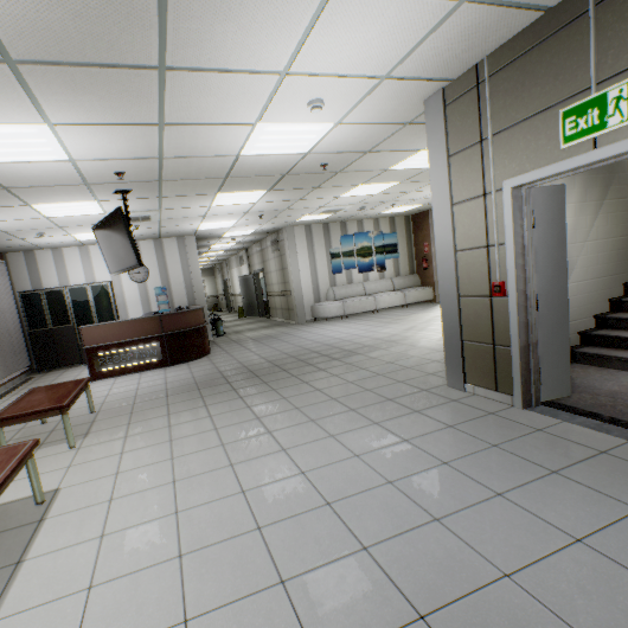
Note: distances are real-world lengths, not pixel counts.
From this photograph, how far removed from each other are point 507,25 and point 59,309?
10889 mm

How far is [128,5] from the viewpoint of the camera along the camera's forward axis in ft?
7.61

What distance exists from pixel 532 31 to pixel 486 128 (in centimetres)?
73

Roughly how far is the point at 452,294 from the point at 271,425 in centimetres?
252

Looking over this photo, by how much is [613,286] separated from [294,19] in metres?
5.30

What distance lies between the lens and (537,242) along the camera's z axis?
374cm

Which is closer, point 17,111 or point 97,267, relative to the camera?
point 17,111

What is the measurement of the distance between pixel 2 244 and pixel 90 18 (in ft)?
28.4

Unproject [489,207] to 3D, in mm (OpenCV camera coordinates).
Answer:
(1689, -1007, 3838)

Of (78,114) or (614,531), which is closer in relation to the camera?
(614,531)

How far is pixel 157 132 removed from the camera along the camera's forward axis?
408 cm

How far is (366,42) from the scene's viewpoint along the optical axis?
3.12 m

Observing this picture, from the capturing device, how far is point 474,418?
3.69 metres

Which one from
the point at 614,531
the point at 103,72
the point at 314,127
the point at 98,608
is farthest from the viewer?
the point at 314,127

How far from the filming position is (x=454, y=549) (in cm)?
203

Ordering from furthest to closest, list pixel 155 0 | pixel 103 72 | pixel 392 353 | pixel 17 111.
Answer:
pixel 392 353, pixel 17 111, pixel 103 72, pixel 155 0

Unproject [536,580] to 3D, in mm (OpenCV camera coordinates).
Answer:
(1053, 1273, 1787)

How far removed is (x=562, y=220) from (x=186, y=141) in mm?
4042

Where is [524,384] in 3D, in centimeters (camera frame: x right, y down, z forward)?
(203, 70, 377)

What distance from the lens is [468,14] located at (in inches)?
118

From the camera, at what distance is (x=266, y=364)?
24.1 feet

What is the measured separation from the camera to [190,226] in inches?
396

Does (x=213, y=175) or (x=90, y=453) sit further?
(x=213, y=175)
